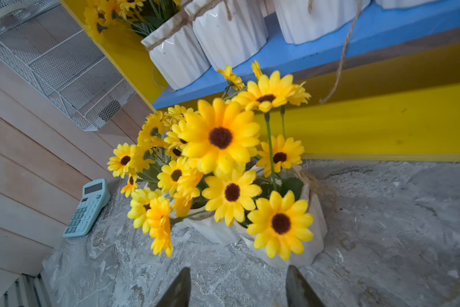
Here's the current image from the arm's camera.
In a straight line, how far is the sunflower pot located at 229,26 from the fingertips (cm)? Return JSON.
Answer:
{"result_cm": 25.9}
